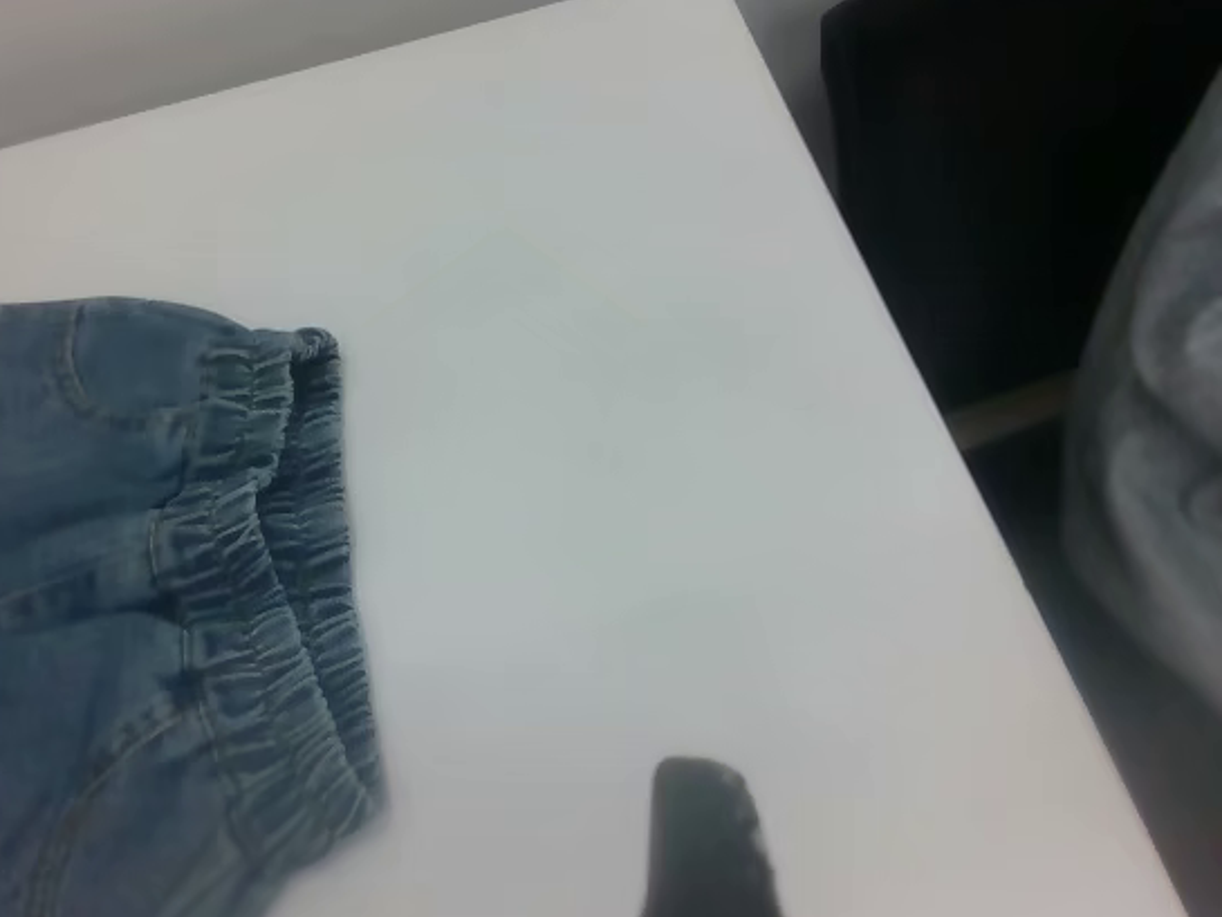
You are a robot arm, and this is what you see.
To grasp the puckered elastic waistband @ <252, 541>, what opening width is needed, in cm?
6cm, roughly.
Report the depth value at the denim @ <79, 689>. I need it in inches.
About 19in.
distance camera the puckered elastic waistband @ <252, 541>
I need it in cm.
I'd estimate 52cm.
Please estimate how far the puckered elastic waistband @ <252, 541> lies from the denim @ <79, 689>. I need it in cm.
Straight line: 8cm.
